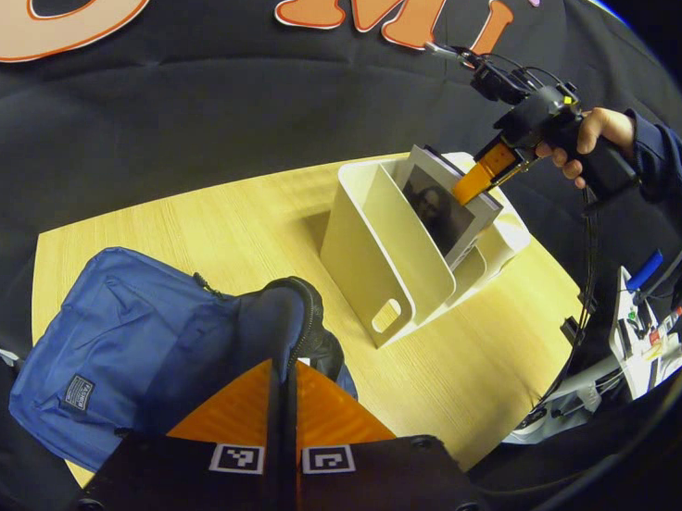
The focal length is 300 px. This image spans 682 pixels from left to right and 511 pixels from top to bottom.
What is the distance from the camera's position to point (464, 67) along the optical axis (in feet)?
1.88

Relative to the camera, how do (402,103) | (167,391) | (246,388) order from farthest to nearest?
(402,103) → (167,391) → (246,388)

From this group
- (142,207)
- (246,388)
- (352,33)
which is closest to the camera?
(246,388)

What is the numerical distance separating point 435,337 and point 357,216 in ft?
0.89

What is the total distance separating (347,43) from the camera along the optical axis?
0.37 m

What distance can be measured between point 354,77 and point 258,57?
7.98 inches

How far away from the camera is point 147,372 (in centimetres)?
24.1

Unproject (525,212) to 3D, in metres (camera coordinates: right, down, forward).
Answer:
(0.812, -0.194, 1.090)

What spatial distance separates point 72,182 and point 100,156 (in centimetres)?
7.5

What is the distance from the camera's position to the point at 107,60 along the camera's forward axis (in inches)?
7.92

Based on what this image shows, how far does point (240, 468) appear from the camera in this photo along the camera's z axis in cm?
5.4

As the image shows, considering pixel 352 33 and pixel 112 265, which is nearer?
pixel 112 265

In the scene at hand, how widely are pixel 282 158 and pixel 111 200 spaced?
0.36 m

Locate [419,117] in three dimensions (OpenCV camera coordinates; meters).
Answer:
(0.224, -0.400, 0.682)

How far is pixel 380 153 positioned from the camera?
752 millimetres

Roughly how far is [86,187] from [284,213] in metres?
0.38

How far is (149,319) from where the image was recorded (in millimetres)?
273

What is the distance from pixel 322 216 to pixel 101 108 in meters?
0.45

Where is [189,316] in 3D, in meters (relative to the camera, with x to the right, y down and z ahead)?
(-0.169, 0.081, 0.299)

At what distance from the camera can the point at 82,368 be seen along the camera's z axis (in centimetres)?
20.0

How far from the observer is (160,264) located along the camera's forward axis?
0.32 meters

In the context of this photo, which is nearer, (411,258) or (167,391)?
(167,391)

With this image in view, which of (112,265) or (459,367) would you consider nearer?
(112,265)
